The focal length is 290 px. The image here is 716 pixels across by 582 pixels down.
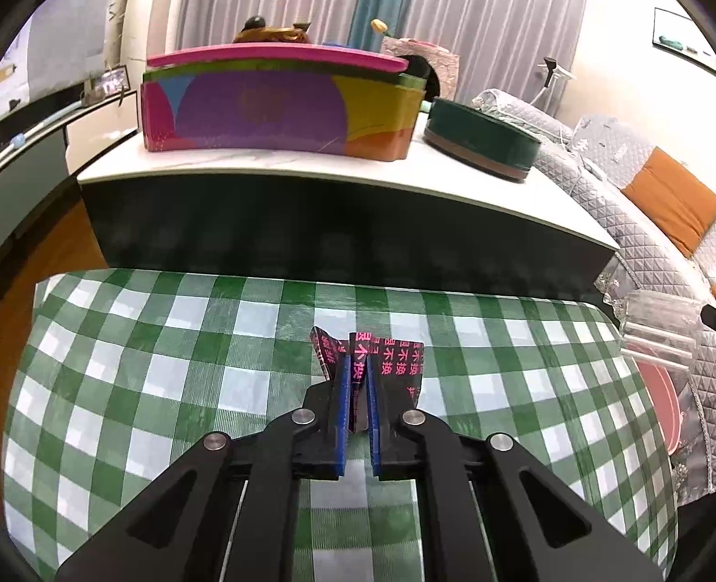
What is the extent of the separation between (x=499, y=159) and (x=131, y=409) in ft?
1.27

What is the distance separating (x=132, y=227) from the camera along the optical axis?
183mm

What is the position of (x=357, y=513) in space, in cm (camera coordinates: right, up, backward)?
(-0.1, -12.5, -12.4)

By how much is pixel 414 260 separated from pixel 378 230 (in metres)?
0.04

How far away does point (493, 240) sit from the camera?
0.732 feet

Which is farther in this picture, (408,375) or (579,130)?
(579,130)

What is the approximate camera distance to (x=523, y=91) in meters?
1.54

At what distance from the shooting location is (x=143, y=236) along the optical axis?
0.628ft

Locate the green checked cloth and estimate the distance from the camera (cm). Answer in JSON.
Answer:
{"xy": [174, 382], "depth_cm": 15.5}

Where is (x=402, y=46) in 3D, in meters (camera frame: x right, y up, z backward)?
(0.109, 0.600, -0.502)

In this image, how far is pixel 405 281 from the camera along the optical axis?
25.0 cm

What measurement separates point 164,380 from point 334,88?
0.23m

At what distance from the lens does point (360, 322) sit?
22.0cm

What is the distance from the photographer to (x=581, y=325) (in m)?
0.27

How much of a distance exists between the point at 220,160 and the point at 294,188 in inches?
2.38

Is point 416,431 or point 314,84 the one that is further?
point 314,84

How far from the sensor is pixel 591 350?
0.25 m

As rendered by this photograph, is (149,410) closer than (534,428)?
Yes

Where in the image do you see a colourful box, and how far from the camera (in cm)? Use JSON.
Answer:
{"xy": [276, 113], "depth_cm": 17.3}
